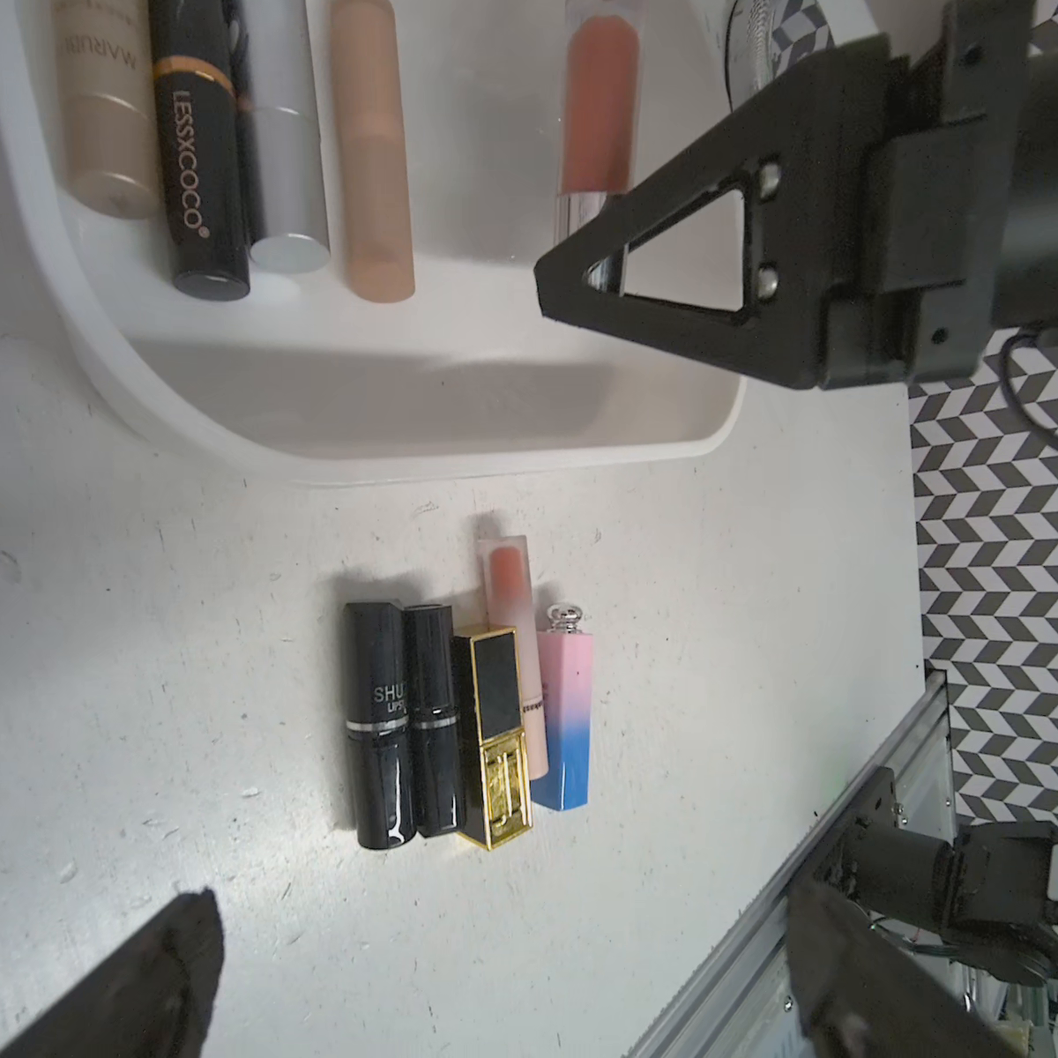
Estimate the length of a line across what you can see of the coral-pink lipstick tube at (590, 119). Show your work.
True span ≈ 2.1 cm
Edges: (564, 118), (637, 122)
Span in pixels = √((637 − 564)² + (122 − 118)²) = 73 px
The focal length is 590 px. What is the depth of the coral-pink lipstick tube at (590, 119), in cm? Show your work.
Depth = focal length × true span / span in pixels = 590 × 2.1 / 73 = 17.0 cm
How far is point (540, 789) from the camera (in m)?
0.26
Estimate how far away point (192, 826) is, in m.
0.18
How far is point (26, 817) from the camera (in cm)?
15.3
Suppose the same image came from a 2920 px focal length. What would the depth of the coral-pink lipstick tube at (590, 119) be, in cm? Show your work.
Depth = focal length × true span / span in pixels = 2920 × 2.1 / 73 = 84.0 cm
